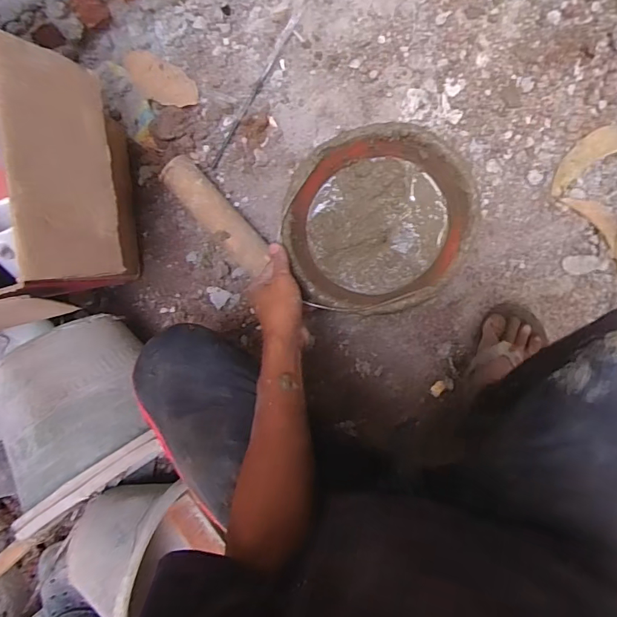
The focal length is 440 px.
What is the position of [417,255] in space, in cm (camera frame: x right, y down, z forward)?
(15.2, -7.3, 61.3)

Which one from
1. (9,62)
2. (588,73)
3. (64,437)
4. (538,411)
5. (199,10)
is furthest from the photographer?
(199,10)

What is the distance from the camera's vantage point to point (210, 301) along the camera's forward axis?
77.1 centimetres

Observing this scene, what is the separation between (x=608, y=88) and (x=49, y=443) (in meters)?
0.902

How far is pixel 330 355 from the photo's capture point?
758 mm

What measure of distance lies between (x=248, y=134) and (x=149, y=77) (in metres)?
0.202

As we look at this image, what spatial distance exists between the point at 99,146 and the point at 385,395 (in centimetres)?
55.3

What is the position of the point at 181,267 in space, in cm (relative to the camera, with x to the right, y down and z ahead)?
(-22.2, -7.1, 77.1)

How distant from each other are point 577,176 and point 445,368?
34.7 cm

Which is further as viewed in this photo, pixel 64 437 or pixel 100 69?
pixel 100 69

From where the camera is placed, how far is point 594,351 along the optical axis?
0.301 meters

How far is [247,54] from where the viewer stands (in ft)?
2.409

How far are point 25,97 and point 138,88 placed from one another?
356mm

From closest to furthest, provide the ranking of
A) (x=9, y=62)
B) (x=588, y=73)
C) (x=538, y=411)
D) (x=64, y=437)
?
(x=538, y=411), (x=9, y=62), (x=64, y=437), (x=588, y=73)

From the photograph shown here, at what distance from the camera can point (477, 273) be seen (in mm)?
696

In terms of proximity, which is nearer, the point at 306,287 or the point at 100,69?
the point at 306,287

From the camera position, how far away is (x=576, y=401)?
0.308 m

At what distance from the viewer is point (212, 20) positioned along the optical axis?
739 millimetres

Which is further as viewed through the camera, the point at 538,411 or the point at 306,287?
the point at 306,287

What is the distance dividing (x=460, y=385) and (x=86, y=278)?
22.04 inches

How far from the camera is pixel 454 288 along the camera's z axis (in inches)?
27.77

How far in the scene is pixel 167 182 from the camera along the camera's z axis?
71.9 cm

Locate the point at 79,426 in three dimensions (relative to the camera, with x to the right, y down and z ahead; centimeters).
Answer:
(-29.0, 14.9, 55.9)
